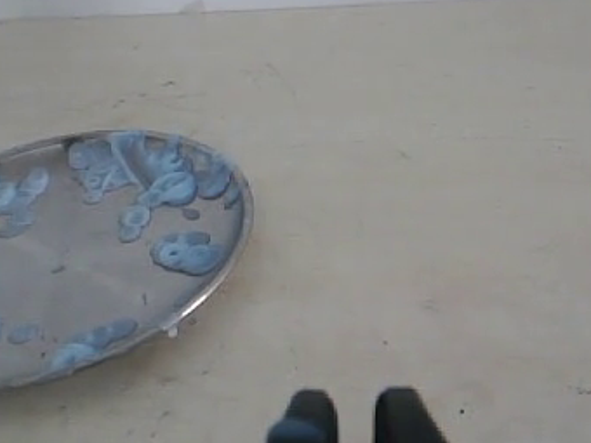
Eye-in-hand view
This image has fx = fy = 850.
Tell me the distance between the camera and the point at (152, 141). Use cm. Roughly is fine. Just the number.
52
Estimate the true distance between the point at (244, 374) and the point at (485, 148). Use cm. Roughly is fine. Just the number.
21
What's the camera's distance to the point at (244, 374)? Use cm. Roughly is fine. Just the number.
37
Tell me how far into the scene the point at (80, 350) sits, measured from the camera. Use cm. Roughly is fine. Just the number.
39
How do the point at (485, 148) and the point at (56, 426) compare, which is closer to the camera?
point at (56, 426)
